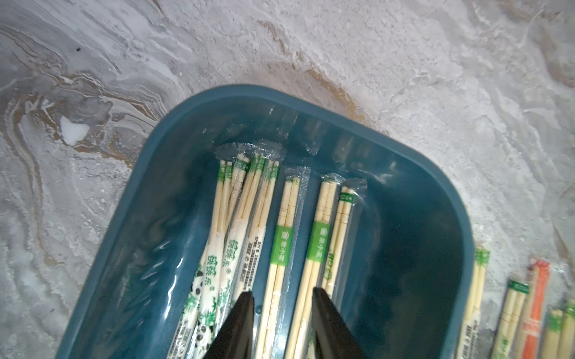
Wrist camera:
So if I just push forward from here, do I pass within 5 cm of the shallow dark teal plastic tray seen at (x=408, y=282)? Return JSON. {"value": false}
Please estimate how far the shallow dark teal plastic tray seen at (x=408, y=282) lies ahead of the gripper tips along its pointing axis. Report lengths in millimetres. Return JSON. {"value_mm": 21}
